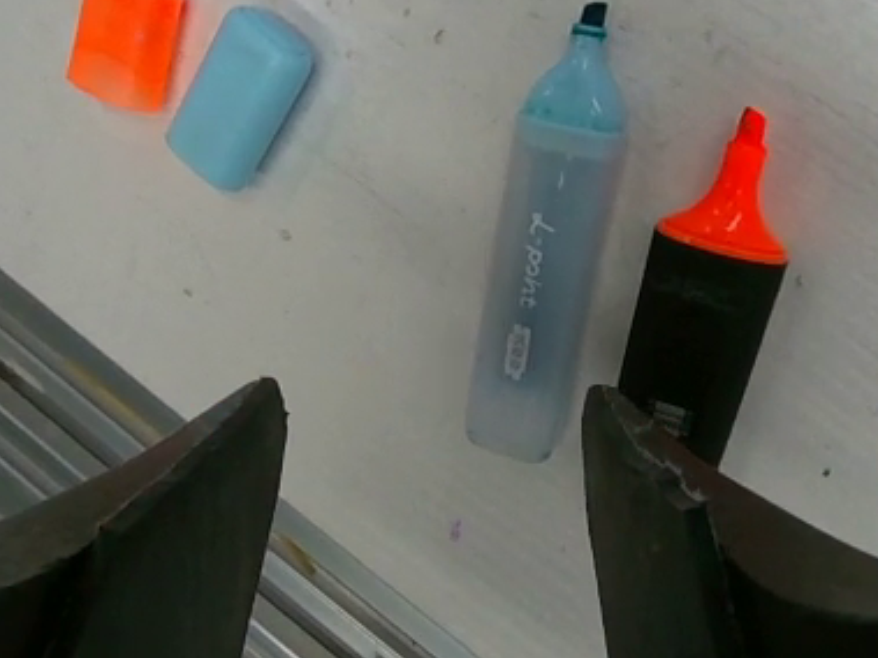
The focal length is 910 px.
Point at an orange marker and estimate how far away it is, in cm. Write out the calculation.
Position in the image: (712, 293)
Endpoints: (648, 258), (775, 301)
Apparent span = √((775 - 648)² + (301 - 258)²) = 134 px
Real span ≈ 2.7 cm
Depth = focal length × real span / apparent span = 910 × 2.7 / 134 = 18.3 cm
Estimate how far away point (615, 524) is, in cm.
12.0
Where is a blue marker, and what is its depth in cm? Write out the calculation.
Position in the image: (550, 269)
Endpoints: (506, 455), (597, 3)
Apparent span = √((597 - 506)² + (455 - 3)²) = 461 px
Real span ≈ 10.2 cm
Depth = focal length × real span / apparent span = 910 × 10.2 / 461 = 20.1 cm
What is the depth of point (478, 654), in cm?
24.7
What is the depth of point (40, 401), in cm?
30.6
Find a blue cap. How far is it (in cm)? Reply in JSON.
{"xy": [242, 96], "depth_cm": 20.9}
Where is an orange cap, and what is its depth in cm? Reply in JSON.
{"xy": [128, 33], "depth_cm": 22.5}
